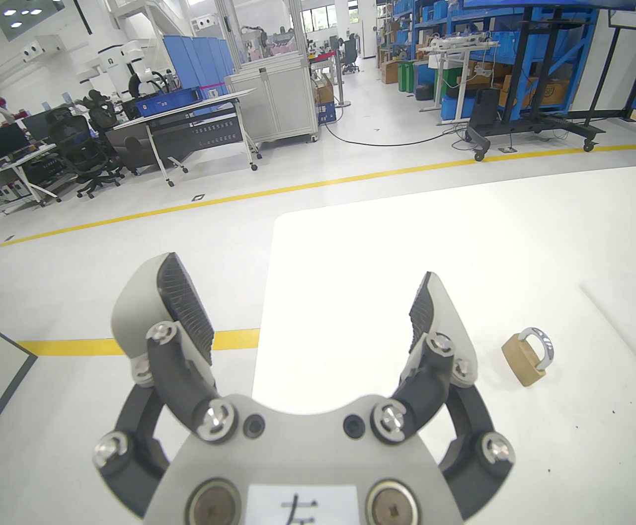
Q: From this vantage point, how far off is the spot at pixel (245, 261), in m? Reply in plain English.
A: The spot at pixel (245, 261) is at a depth of 1.600 m.
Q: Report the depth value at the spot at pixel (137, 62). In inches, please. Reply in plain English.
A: Along the camera's viewing axis, the spot at pixel (137, 62) is 112.3 in out.
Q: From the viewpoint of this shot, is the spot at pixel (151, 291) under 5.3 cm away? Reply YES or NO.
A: NO.
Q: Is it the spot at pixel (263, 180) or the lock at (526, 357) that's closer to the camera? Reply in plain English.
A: Out of the spot at pixel (263, 180) and the lock at (526, 357), closest to the camera is the lock at (526, 357).
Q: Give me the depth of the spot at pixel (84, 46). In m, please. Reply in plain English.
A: Seen from the camera, the spot at pixel (84, 46) lies at a depth of 3.209 m.
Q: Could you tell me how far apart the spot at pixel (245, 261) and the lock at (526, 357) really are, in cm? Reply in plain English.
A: The segment joining the spot at pixel (245, 261) and the lock at (526, 357) has a length of 152.3 cm.
